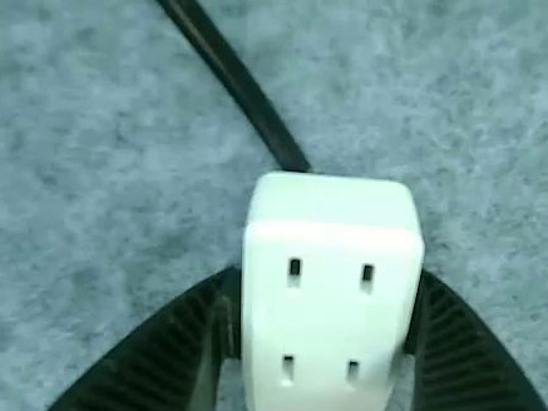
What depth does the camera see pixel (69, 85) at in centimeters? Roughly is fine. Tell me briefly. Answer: Roughly 10cm.
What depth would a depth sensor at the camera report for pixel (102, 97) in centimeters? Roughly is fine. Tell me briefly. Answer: Approximately 10cm.
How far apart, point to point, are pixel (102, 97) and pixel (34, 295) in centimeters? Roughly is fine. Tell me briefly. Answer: Looks like 4cm.
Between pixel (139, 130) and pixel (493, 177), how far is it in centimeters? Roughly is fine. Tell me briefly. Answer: Around 6cm, point to point.
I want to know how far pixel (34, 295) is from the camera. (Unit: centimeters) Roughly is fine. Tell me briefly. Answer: Close to 11cm.
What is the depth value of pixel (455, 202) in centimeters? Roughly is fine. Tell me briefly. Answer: Pixel (455, 202) sits about 10cm away.
